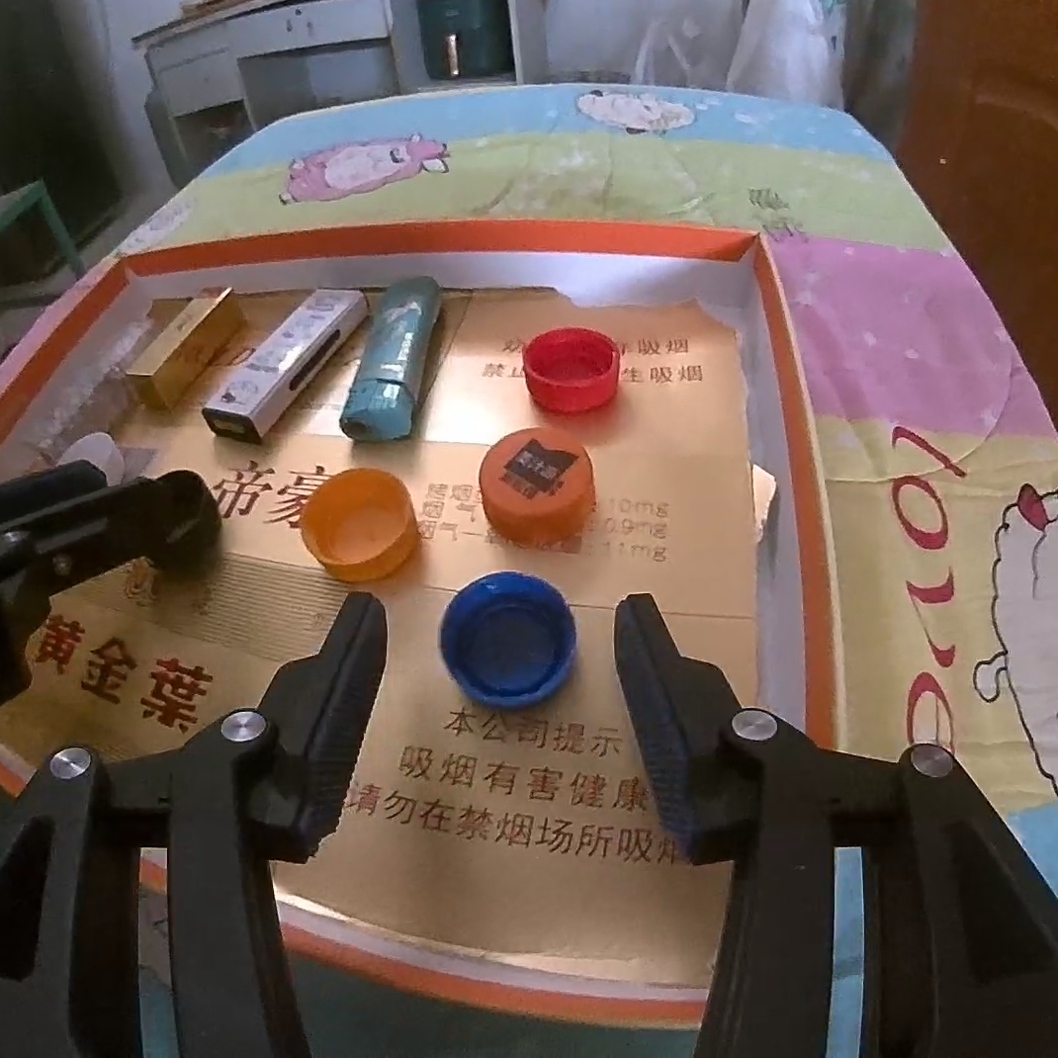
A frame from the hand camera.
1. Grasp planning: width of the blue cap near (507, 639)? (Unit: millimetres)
31 mm.
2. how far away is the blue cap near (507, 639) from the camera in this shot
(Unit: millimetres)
136 mm.
